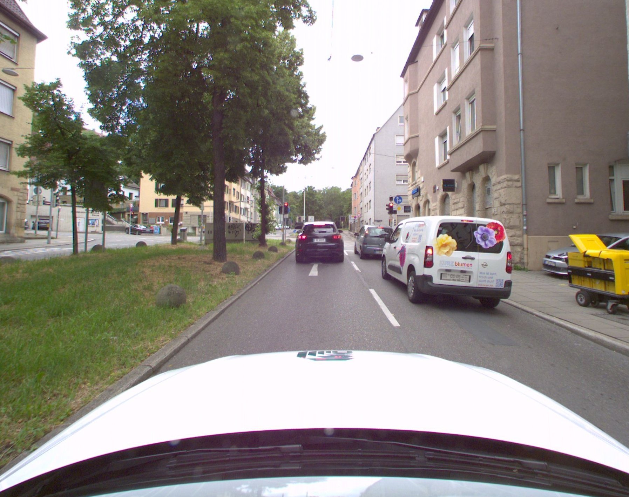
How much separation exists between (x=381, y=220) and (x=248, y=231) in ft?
81.8

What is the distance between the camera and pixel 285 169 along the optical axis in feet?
66.0

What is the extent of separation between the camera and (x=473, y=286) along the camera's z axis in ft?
20.6

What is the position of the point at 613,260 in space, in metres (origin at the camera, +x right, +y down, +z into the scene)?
(5.51, 0.22, 6.22)

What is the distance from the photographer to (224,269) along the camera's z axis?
9.54 meters

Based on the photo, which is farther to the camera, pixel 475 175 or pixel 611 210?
pixel 475 175

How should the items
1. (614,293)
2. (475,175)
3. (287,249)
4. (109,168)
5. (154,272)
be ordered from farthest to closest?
(287,249), (475,175), (109,168), (154,272), (614,293)

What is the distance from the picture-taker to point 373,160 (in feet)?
149

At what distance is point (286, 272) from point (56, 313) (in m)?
6.65

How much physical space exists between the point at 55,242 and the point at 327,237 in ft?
64.0

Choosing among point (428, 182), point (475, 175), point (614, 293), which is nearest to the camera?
point (614, 293)

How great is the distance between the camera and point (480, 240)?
20.7 feet

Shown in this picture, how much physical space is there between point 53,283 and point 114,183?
18.4ft

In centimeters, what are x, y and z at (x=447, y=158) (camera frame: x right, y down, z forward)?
(713, -476, 1778)

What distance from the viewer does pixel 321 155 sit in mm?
17689

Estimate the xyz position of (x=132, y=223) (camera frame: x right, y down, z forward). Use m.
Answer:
(-31.56, -4.41, 59.49)

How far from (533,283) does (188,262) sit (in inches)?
400

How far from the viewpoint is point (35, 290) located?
6.05 meters

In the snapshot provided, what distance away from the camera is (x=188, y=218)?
55844 mm

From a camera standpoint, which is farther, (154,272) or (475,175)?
(475,175)

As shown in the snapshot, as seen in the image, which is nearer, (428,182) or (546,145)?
(546,145)

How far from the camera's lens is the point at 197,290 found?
7.11 metres

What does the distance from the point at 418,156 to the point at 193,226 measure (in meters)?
39.9
